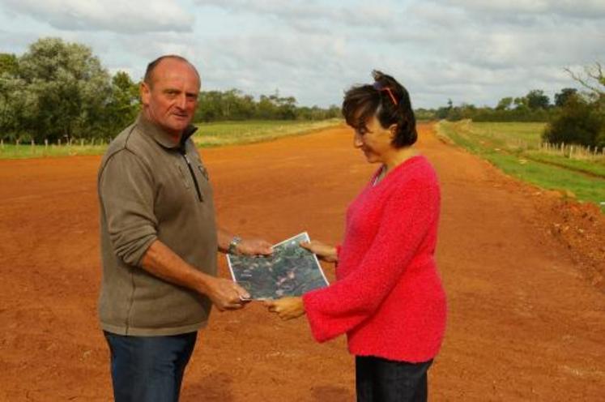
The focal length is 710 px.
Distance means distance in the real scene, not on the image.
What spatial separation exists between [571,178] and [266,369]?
73.6 feet

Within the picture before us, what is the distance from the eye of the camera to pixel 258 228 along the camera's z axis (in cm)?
1252

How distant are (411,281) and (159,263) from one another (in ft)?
3.12

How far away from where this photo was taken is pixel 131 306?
110 inches

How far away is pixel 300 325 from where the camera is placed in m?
7.04

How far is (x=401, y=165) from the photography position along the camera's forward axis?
2.67 m

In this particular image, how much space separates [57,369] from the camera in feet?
18.7

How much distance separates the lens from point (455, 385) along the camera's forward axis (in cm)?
557

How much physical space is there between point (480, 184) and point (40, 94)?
32.1 meters

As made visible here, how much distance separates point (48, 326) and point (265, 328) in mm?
2085

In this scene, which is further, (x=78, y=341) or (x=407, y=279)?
(x=78, y=341)

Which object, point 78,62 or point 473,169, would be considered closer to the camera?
point 473,169

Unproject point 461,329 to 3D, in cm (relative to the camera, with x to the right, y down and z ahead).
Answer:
(159, 129, 708)

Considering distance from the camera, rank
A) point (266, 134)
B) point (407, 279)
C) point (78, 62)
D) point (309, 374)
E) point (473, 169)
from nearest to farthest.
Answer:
point (407, 279)
point (309, 374)
point (473, 169)
point (78, 62)
point (266, 134)

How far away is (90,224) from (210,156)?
19.5 meters

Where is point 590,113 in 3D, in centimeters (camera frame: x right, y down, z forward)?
(1917, -584, 4694)

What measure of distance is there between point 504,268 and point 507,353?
3.70 metres

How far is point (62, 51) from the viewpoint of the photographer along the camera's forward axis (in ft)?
146

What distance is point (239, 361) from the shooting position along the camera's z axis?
5.98 meters

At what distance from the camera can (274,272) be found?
3.18m

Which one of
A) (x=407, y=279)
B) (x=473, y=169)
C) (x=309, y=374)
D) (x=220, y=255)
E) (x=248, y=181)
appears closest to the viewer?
(x=407, y=279)

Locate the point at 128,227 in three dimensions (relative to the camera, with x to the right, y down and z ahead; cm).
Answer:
(-65, 10, 264)

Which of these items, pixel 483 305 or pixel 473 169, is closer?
pixel 483 305
